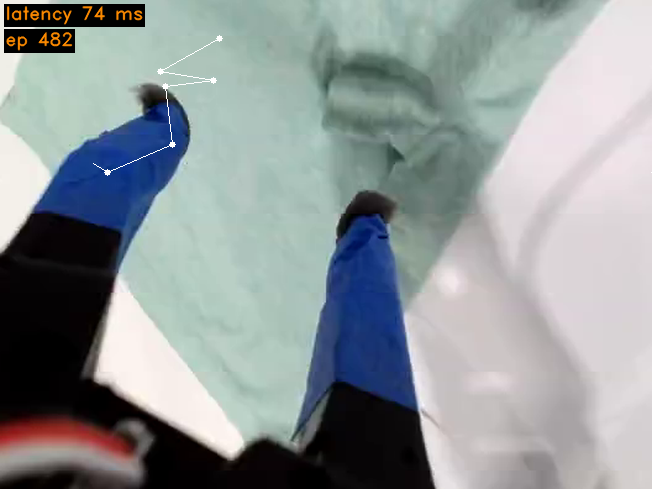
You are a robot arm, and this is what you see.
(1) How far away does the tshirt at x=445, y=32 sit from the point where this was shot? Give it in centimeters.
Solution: 23.4
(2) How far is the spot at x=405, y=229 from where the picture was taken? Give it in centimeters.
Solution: 26.7
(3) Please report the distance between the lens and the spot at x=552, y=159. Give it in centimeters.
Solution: 24.1
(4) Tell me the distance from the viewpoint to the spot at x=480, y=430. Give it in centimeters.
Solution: 28.9
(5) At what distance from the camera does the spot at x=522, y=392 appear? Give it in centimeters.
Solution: 27.4
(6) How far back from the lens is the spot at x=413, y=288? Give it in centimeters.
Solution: 28.0
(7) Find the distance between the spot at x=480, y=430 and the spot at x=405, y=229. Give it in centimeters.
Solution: 10.6
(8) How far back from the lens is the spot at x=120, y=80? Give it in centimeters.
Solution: 31.1
